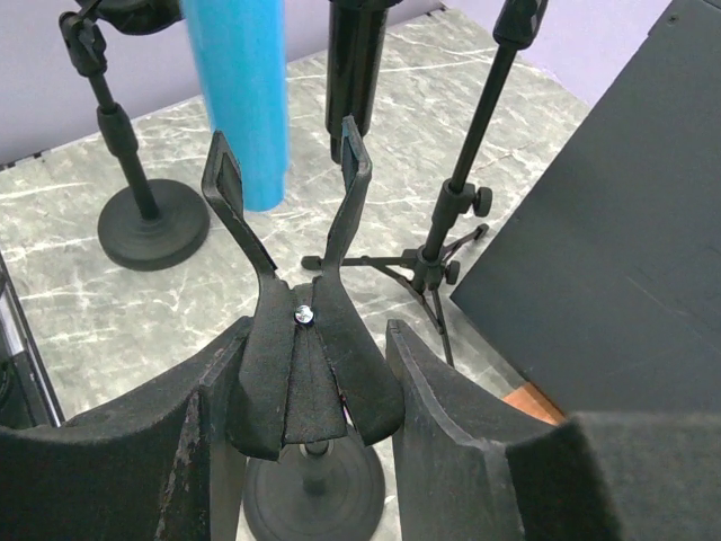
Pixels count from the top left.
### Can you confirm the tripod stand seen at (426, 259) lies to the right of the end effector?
yes

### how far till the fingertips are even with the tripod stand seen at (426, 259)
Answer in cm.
about 19.3 cm

